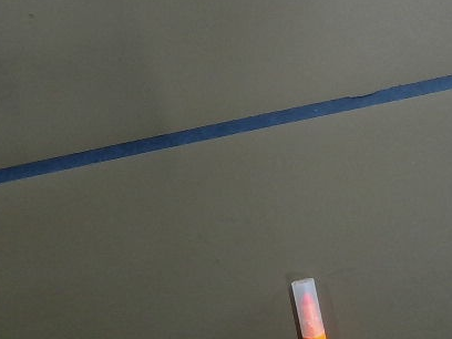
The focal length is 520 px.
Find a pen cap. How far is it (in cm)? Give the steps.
Position in the image: (304, 288)
Endpoints: (302, 279), (314, 336)
Apparent span = √((314 − 302)² + (336 − 279)²) = 58 px
Actual span ≈ 3.9 cm
Distance = focal length × actual span / apparent span = 520 × 3.9 / 58 = 35.0 cm
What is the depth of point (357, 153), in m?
0.368
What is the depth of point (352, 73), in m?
0.374
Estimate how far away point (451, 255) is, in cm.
36.1
